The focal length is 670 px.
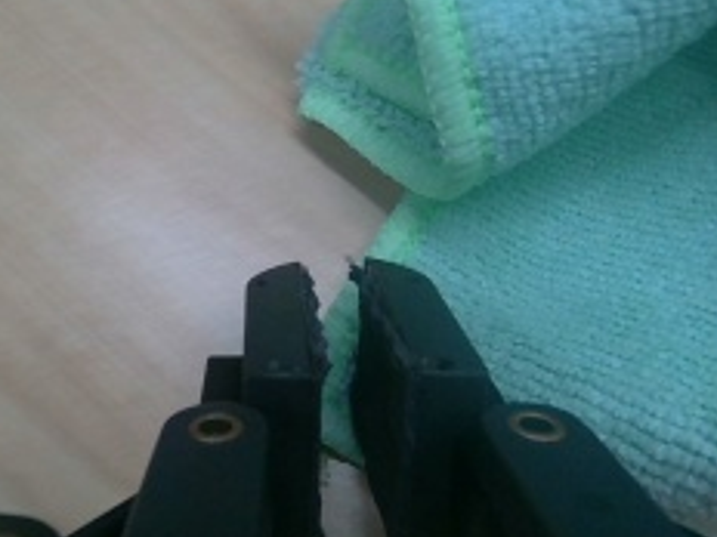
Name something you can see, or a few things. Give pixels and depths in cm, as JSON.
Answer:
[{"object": "green microfibre cloth", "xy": [687, 266], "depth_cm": 10.3}]

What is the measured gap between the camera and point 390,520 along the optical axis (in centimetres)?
7.8

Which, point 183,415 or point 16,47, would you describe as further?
point 16,47

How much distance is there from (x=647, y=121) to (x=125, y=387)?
97 mm

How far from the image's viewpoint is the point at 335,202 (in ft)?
0.423

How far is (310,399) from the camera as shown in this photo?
7.2cm

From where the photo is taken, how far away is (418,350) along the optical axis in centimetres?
7.6

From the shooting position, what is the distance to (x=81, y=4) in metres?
0.154

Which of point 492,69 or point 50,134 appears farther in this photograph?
point 50,134

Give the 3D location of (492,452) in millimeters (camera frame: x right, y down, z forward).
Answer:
(13, 18, 67)

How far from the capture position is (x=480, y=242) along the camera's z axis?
4.19 inches

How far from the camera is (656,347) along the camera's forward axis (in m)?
0.096

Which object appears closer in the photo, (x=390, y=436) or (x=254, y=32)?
(x=390, y=436)

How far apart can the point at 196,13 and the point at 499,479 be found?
0.419ft

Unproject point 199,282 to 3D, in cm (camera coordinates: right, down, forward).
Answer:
(-2.9, 0.3, 12.1)

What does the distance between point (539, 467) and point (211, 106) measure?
10.4cm

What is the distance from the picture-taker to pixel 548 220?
0.352 ft
